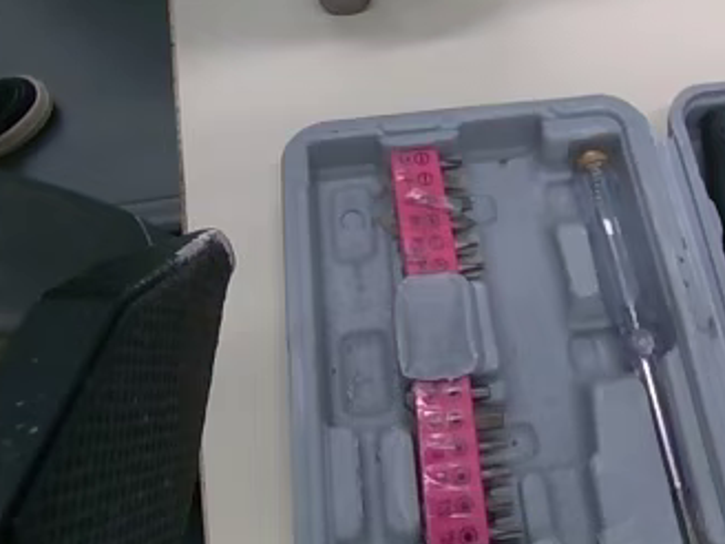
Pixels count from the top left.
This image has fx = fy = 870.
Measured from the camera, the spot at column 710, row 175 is 27.0 centimeters away.
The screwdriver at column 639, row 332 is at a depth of 25.1 centimeters.
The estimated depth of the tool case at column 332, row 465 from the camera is 24.6 centimeters.
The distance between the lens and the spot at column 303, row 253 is 27.4 centimeters.
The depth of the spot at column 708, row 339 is 24.3 centimeters.
